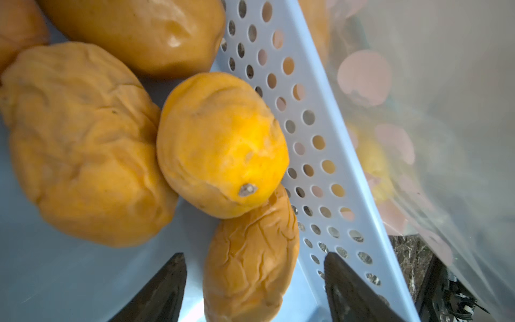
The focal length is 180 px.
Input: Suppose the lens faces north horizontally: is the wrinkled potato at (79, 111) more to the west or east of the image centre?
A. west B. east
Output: A
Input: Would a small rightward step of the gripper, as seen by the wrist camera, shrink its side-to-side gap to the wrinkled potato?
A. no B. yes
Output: A
